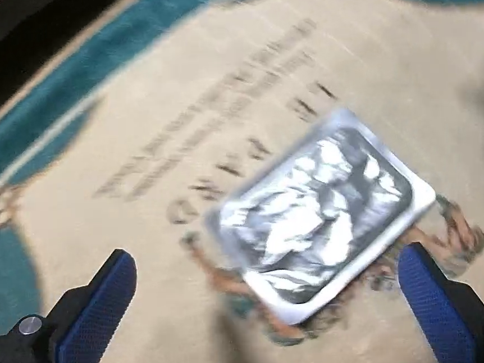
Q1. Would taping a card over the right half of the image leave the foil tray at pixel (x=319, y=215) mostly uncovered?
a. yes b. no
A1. b.

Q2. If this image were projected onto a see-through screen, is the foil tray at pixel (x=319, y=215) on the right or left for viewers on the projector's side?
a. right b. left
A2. a.

